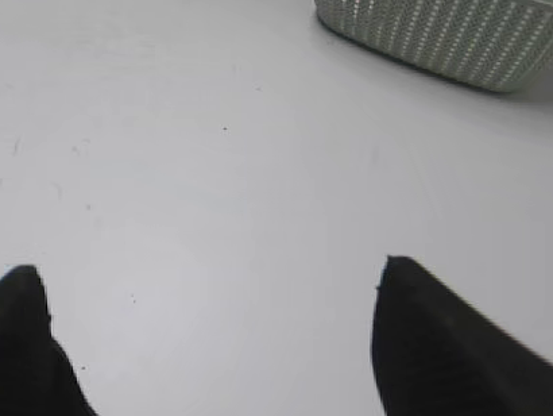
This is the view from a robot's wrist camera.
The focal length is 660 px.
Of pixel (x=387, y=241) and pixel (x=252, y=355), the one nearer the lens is pixel (x=252, y=355).
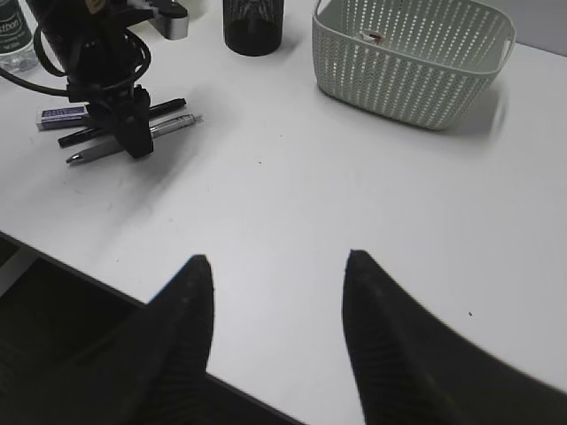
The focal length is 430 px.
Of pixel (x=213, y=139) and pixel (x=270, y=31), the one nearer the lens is pixel (x=213, y=139).
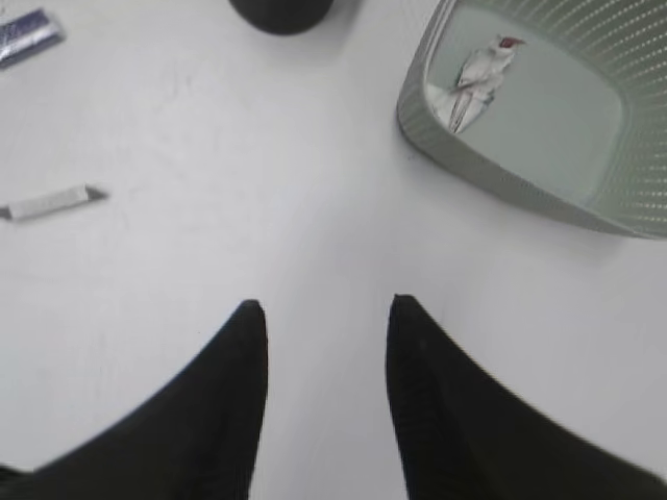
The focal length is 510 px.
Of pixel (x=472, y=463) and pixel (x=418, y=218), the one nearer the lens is pixel (x=472, y=463).
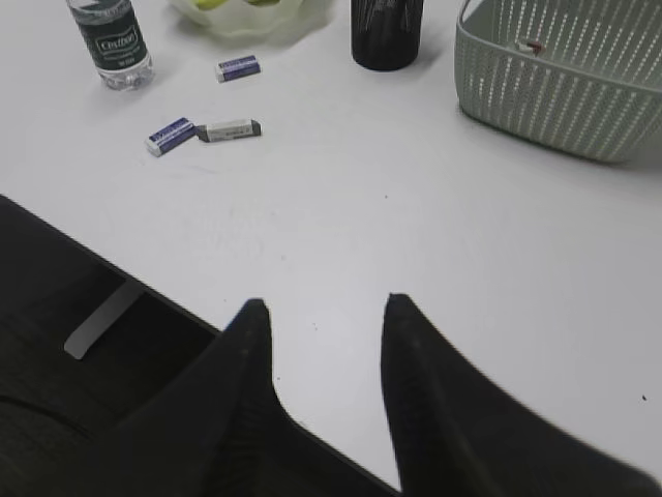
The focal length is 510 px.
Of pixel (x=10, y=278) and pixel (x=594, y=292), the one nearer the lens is pixel (x=594, y=292).
